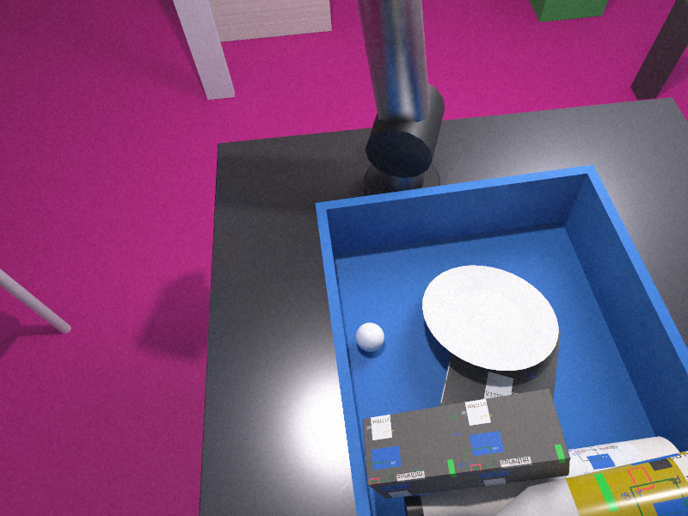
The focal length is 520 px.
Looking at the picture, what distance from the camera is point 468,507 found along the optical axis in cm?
55.9

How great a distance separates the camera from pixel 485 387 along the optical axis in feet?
2.225

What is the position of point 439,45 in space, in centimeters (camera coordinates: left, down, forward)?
(-37.4, -83.7, 203.7)

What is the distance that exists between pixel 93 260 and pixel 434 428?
1.371 metres

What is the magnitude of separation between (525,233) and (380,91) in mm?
337

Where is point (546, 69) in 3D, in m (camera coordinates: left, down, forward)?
(-0.756, -0.705, 1.935)

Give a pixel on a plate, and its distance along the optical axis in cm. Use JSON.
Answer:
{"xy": [490, 317], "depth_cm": 72.3}

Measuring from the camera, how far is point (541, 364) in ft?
2.266

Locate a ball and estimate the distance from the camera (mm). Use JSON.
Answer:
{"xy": [370, 337], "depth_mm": 704}

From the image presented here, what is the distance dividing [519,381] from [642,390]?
0.156 metres

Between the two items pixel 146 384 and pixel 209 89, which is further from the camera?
pixel 209 89

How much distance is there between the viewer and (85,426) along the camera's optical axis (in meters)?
1.327

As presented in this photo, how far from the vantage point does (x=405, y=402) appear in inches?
27.29

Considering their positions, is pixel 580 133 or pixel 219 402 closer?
pixel 219 402

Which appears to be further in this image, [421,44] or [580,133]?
[580,133]

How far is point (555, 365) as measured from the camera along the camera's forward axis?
0.689 m

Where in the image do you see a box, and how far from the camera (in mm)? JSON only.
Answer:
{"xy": [465, 445], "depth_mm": 520}

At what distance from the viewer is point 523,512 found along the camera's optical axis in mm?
490

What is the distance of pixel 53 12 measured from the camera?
7.479 feet

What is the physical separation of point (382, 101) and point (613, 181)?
0.452 metres
